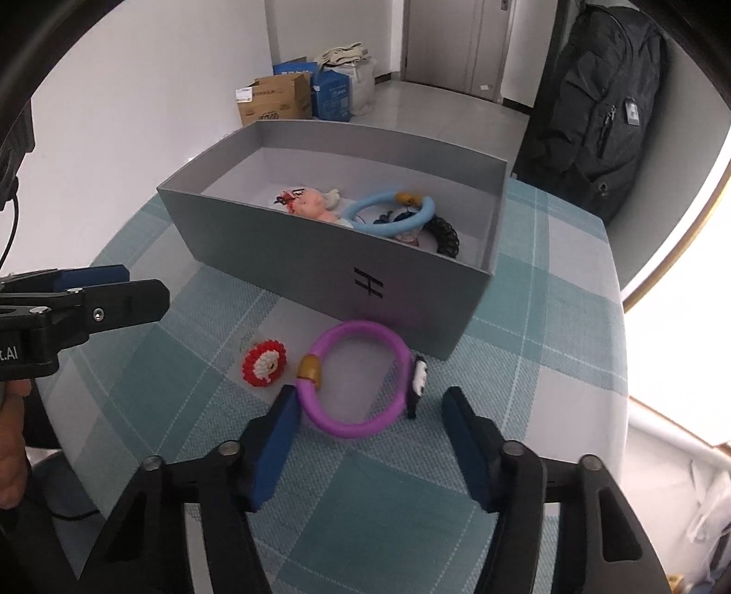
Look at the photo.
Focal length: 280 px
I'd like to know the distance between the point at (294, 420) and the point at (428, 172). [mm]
approx 150 mm
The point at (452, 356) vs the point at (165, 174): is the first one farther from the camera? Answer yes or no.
no
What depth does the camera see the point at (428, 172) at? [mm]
158 mm from the camera.
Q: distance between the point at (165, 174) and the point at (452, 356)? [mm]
They're about 1128 mm apart.
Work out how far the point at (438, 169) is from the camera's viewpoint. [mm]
153 mm from the camera.
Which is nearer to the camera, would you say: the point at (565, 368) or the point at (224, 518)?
Closer: the point at (224, 518)
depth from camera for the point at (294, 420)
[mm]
Estimated at 99 mm.
